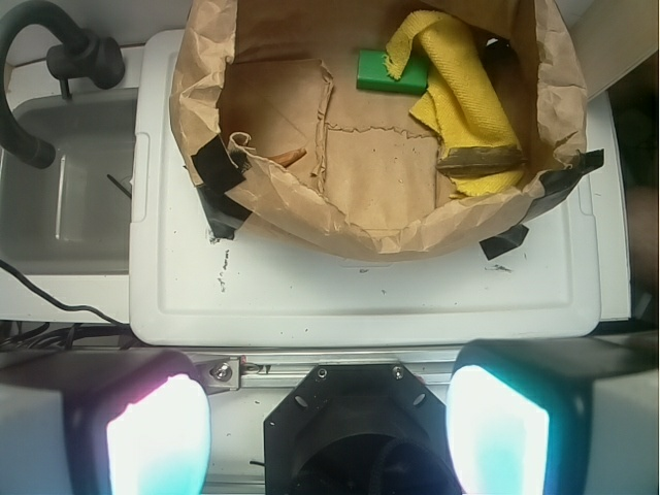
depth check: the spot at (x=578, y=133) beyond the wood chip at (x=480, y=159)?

no

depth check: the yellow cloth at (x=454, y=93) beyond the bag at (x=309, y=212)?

yes

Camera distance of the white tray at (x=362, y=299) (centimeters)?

29cm

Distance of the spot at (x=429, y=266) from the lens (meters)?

0.29m

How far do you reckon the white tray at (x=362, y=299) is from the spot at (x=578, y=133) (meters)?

0.19m

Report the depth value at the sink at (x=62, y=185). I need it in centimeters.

31cm

